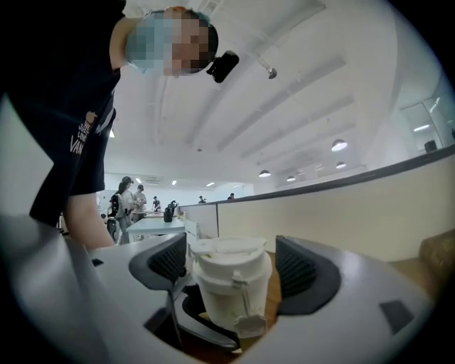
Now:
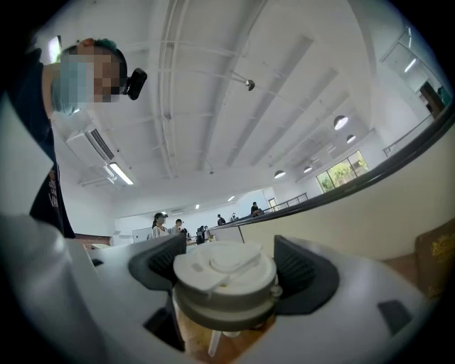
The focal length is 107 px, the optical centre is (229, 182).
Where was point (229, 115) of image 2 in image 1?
[238, 98]
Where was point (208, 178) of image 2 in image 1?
[195, 154]
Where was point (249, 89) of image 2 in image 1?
[270, 77]
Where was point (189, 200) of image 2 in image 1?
[167, 173]
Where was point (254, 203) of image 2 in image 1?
[232, 194]
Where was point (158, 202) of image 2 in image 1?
[133, 166]
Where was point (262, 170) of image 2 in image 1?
[249, 166]
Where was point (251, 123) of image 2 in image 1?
[256, 114]
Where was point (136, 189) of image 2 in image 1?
[115, 144]
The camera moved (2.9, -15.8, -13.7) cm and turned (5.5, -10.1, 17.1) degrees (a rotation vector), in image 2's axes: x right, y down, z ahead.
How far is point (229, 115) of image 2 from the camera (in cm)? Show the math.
Same point in image 1: (238, 98)
Lens distortion: too large to triangulate
Estimated depth ≈ 281.0 cm
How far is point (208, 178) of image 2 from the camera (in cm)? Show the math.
Same point in image 1: (195, 154)
Lens distortion: small
Without the rotation = (195, 154) rotated by (-5.5, 10.1, -17.1) degrees = (210, 173)
Shift in y = 173 - 178 = -5 px, too small to triangulate
Estimated depth ≈ 469.0 cm
